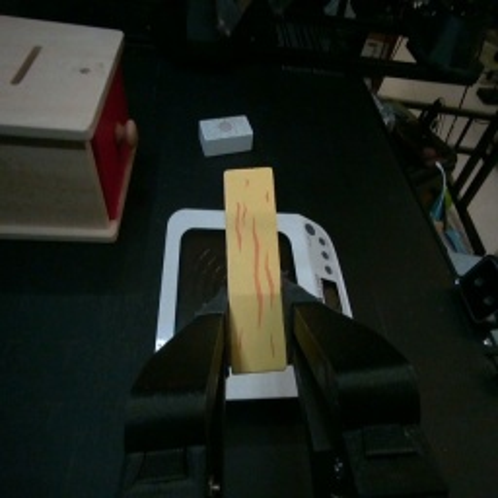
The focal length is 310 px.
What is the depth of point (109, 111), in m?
0.309
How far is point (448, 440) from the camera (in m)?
0.264
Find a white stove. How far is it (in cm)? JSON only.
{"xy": [308, 269], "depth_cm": 29.5}
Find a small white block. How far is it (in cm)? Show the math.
Location: (226, 133)
Edge pixels: (199, 139), (251, 132)
Span in the image = sqrt((251 - 199)^2 + (139 - 132)^2) = 52 px
Actual span: about 7.1 cm
Depth = focal length * actual span / span in the image = 310 * 7.1 / 52 = 42.3 cm
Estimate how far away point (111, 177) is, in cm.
32.1
